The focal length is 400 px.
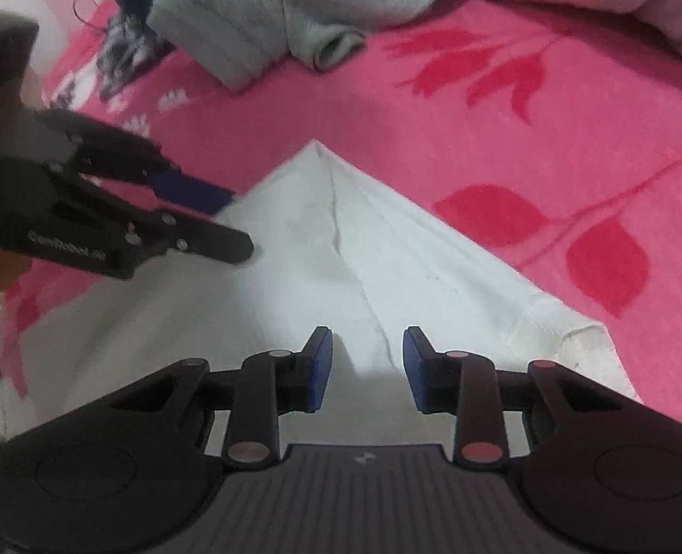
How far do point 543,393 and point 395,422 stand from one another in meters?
0.10

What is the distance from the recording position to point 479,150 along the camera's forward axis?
0.22m

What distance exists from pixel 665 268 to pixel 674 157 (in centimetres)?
7.9

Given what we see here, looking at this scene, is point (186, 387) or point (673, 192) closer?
point (186, 387)

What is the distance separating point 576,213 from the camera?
180 mm

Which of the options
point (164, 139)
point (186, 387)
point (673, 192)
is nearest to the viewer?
point (186, 387)

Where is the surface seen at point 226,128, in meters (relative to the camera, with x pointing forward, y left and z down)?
(0.293, 0.093, -0.118)

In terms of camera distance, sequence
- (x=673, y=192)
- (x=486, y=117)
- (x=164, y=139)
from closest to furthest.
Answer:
(x=673, y=192)
(x=486, y=117)
(x=164, y=139)

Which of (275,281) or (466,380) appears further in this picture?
(275,281)

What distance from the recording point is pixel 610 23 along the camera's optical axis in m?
0.20

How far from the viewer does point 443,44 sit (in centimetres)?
26.4

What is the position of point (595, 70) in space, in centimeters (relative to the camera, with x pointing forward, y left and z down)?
(20.9, -17.8, -14.4)

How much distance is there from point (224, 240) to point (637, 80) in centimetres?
29.1

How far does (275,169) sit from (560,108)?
193mm

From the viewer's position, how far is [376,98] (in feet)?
0.84

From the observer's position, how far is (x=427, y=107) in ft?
0.80

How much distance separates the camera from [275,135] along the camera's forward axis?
269mm

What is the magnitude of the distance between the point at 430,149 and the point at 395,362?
0.13m

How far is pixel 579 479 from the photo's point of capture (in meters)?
0.05

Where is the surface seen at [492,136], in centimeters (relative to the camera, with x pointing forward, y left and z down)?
(21.7, -9.1, -8.5)

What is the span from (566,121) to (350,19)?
0.19m

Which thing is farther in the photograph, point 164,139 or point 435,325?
point 164,139

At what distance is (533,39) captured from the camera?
236 millimetres
